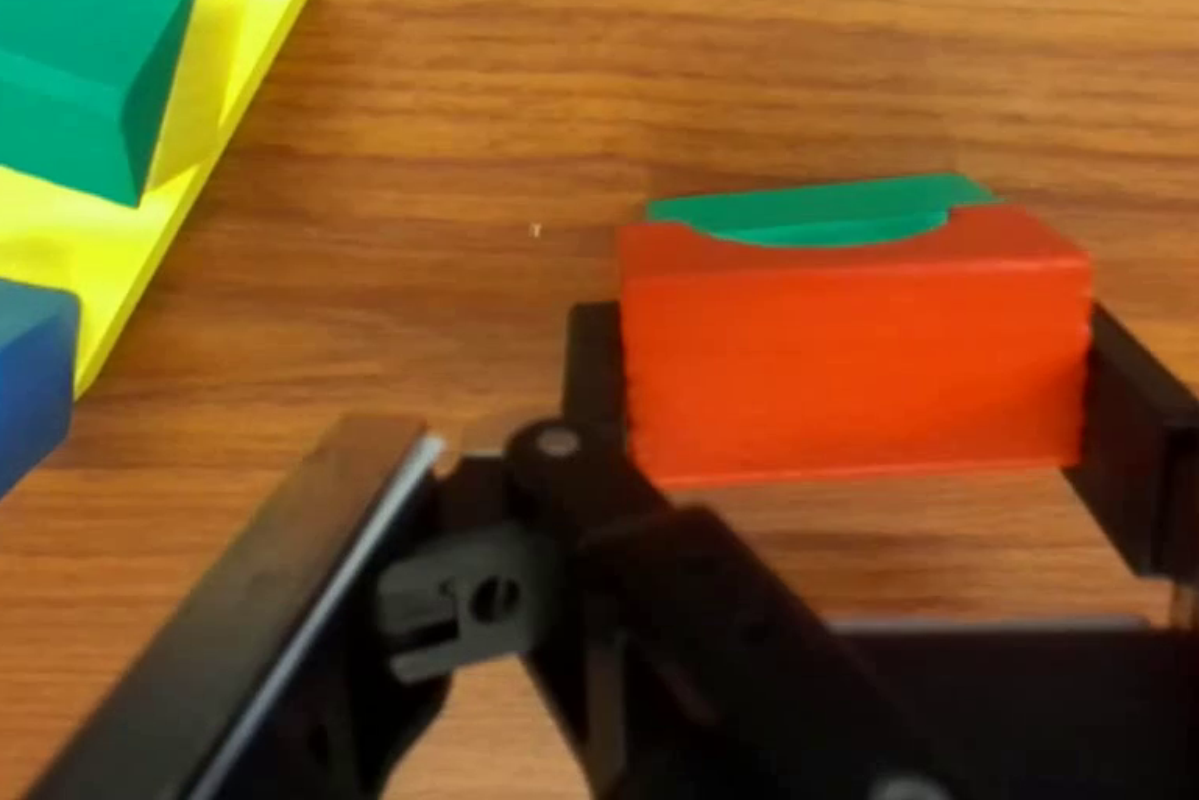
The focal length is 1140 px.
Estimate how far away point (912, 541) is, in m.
0.232
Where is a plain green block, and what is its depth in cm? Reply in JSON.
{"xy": [52, 2], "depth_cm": 14.9}
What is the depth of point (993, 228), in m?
0.160
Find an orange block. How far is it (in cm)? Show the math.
Location: (856, 361)
Edges: (625, 356), (1089, 331)
Size in the image = sqrt((1089 - 625)^2 + (356 - 331)^2) = 465 px
True size ≈ 6.0 cm
Depth = focal length * true size / size in the image = 1140 * 6.0 / 465 = 14.7 cm
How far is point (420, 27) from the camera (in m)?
0.206
